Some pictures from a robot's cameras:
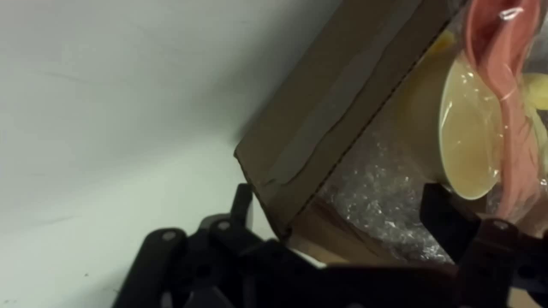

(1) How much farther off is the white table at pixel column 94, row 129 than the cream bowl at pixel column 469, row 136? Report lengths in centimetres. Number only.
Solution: 5.2
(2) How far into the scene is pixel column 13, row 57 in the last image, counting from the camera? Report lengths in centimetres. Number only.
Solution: 19.6
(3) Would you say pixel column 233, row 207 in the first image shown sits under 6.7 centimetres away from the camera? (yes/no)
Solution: no
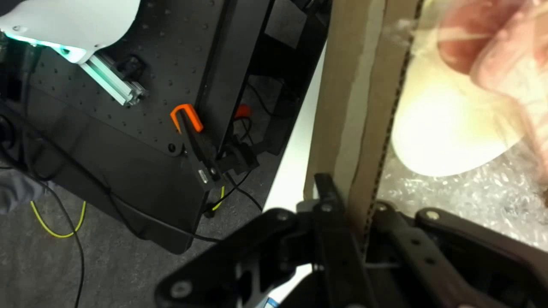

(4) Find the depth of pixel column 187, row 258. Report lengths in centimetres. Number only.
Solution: 153.5
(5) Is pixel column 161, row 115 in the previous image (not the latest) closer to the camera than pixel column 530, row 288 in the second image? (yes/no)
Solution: no
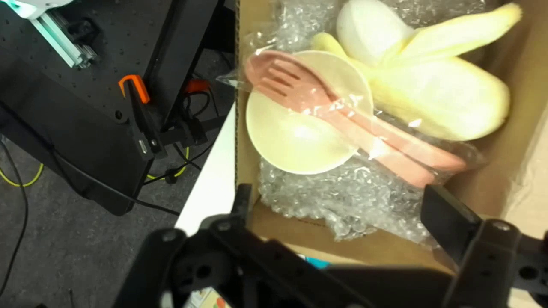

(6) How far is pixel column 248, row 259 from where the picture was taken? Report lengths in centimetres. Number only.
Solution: 9.1
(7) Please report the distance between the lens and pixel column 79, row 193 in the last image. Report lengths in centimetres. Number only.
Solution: 49.3
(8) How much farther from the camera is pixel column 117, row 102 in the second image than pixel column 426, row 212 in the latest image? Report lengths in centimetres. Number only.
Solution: 27.3
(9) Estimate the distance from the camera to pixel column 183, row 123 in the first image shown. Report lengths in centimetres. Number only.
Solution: 23.4
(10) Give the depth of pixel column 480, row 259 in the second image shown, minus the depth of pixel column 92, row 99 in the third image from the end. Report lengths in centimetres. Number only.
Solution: -11.1
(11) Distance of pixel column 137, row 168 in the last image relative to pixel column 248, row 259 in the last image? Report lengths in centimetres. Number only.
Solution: 40.9
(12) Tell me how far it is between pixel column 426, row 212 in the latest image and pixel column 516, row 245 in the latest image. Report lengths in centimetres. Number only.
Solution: 5.1
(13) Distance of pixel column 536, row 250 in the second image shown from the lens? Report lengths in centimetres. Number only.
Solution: 10.1
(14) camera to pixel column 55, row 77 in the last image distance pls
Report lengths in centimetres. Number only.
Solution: 44.2
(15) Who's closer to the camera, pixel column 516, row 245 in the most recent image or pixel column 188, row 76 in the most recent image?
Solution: pixel column 516, row 245 in the most recent image
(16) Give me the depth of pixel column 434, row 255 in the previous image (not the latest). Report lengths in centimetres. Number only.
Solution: 9.2
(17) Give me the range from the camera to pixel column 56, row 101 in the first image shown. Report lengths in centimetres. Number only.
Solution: 21.0
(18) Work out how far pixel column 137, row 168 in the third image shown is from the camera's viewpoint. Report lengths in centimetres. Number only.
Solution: 45.2
